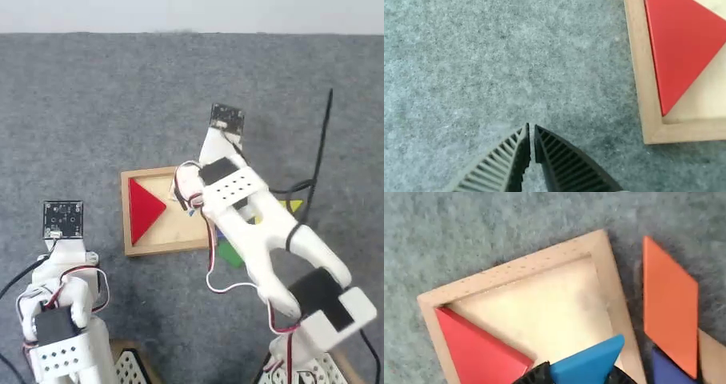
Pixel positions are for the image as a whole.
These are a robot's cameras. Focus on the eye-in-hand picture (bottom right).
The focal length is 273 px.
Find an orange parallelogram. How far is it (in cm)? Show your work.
Position in the image: (670, 304)
Opposite edges: (643, 307), (697, 307)
Size in the image = 697 - 643 = 54 px
Actual size ≈ 2.6 cm
Distance from the camera = focal length * actual size / size in the image = 273 * 2.6 / 54 = 13.1 cm
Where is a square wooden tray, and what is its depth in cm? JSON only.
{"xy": [513, 274], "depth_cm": 15.7}
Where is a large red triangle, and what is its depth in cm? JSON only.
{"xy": [480, 354], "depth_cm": 17.2}
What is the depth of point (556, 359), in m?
0.165
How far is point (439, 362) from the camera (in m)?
0.199
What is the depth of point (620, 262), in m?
0.147
